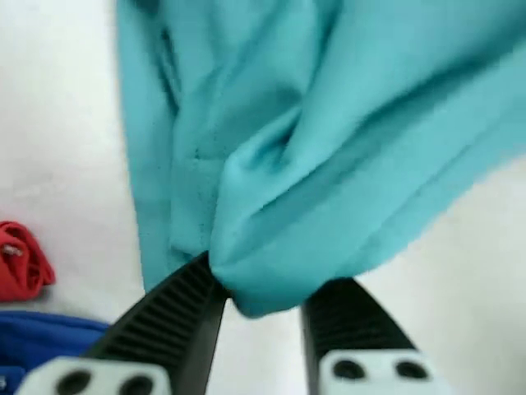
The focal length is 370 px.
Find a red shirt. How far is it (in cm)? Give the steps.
Location: (20, 263)
Edges: (27, 228), (27, 300)
Size in the image = 300 - 228 = 72 px
Real size ≈ 3.0 cm
Depth = focal length · real size / size in the image = 370 · 3.0 / 72 = 15.4 cm
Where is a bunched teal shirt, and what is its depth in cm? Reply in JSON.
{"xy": [329, 147], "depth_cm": 12.0}
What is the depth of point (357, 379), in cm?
7.3
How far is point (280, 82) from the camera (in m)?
0.128
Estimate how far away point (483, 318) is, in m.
0.161
